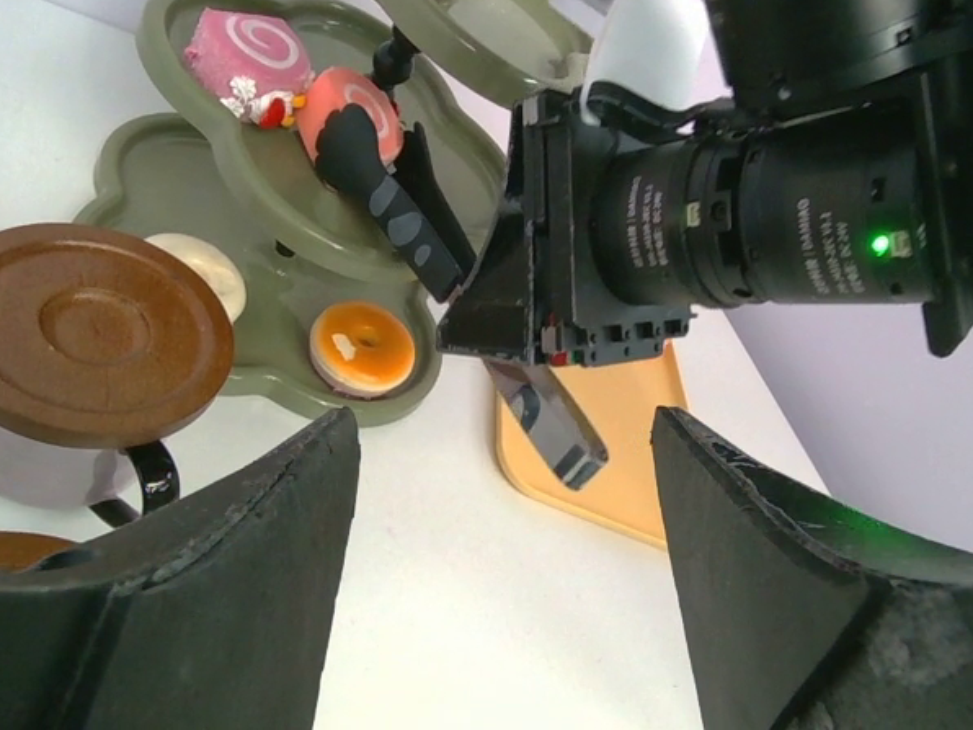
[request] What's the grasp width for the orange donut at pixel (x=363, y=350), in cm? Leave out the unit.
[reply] 6.9
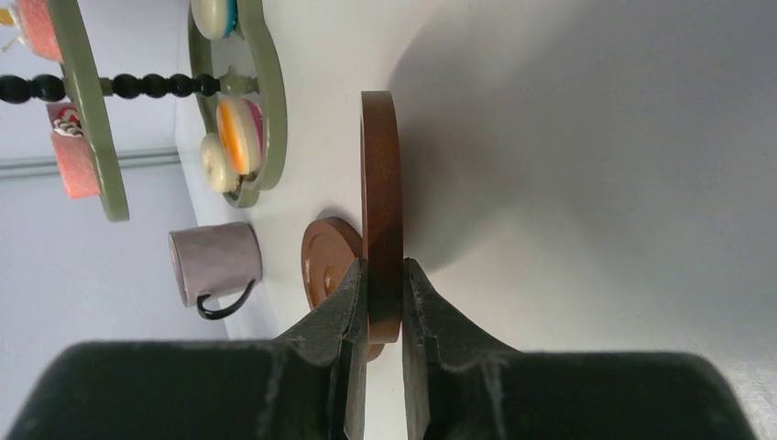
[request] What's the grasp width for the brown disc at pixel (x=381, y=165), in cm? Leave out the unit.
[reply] 1.2
